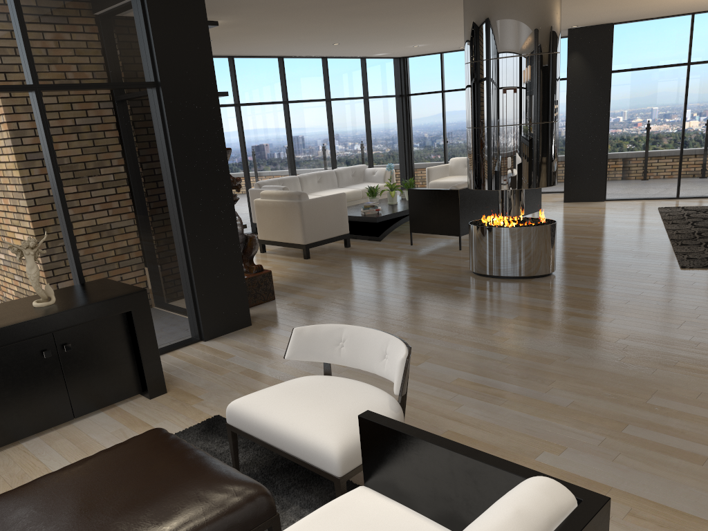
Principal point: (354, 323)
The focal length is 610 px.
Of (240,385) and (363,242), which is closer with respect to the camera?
(240,385)

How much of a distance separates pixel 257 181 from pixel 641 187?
20.8 feet

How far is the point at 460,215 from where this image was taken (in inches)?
296

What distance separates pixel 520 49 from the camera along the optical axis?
5.45 metres

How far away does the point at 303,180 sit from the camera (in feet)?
33.9

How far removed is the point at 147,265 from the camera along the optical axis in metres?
4.76

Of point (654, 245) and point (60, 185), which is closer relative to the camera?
point (60, 185)

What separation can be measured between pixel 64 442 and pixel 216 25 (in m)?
4.64

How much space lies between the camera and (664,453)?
2.97 meters

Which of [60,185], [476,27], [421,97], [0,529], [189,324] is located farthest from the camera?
[421,97]

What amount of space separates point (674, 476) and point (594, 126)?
337 inches

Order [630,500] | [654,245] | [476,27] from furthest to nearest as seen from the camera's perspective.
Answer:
[654,245]
[476,27]
[630,500]

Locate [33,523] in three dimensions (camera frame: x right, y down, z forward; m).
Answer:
(-1.07, 0.67, 2.04)

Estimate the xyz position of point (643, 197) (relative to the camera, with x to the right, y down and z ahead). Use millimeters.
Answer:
(4799, -2100, 10123)

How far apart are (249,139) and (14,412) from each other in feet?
23.6

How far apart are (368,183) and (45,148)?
7481mm

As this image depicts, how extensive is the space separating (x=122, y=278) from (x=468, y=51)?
149 inches

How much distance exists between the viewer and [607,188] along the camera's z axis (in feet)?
33.8

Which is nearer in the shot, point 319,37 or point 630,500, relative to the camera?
point 630,500

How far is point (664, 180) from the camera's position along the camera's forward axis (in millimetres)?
9929

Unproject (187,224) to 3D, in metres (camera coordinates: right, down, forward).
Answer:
(-1.32, -0.79, 4.83)

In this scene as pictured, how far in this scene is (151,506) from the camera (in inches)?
81.5

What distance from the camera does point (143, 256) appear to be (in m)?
4.72
